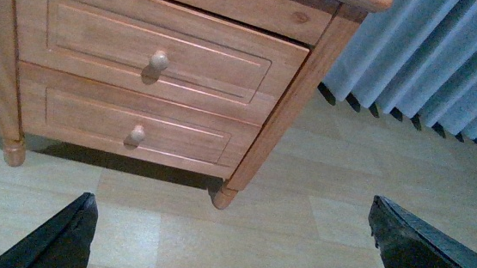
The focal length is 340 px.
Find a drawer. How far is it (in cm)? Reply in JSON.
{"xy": [94, 28], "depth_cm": 42.3}
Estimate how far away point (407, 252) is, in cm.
8.5
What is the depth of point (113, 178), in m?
0.691
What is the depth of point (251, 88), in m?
0.485
